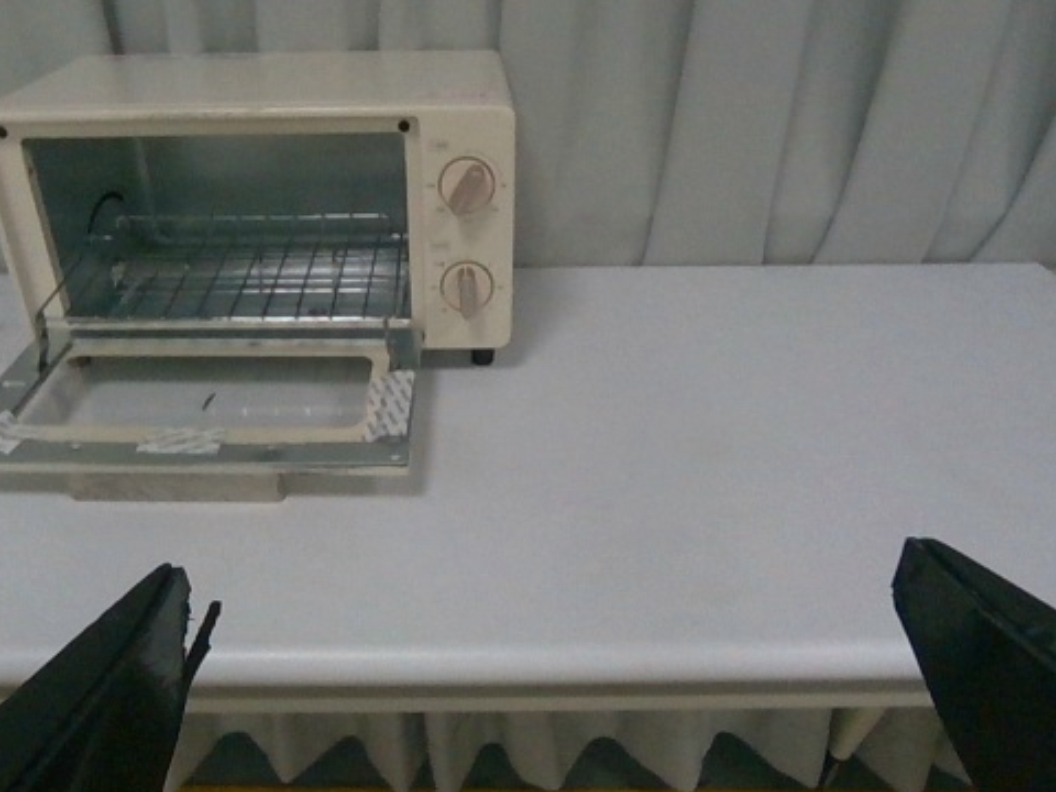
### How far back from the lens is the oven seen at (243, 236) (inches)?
It's about 30.4 in away.

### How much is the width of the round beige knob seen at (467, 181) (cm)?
The round beige knob seen at (467, 181): about 3.7 cm.

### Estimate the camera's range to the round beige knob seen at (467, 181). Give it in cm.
It's 59.2 cm away.

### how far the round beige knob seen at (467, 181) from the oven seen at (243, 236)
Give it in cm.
26.3 cm or so.

